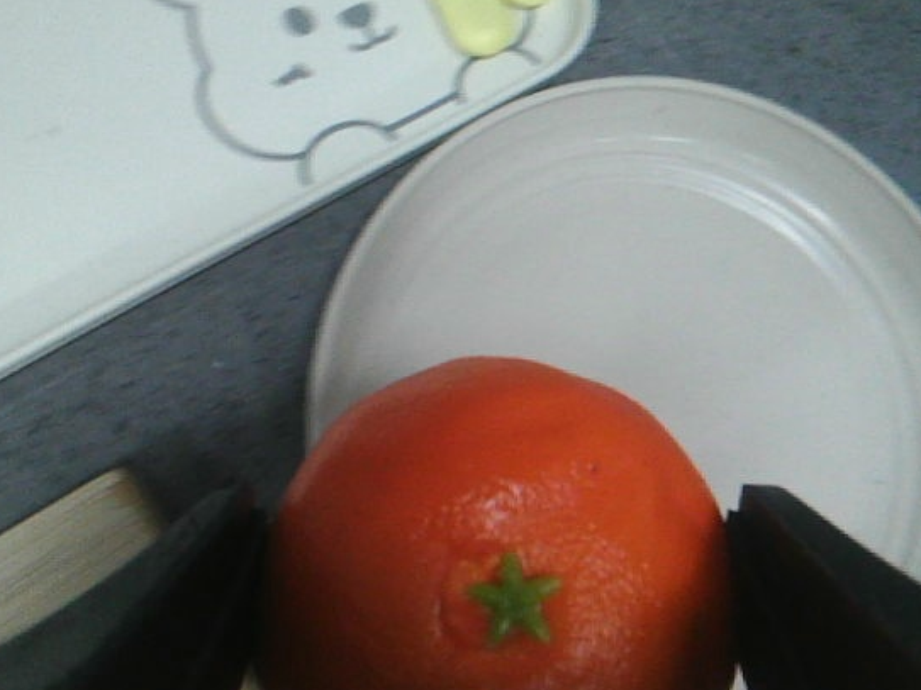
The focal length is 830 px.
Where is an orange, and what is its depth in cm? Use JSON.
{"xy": [497, 600], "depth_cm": 9.0}
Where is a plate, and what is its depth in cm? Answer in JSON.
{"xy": [674, 241], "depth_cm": 26.2}
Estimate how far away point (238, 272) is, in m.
0.235
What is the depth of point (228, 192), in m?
0.238
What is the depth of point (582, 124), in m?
0.248
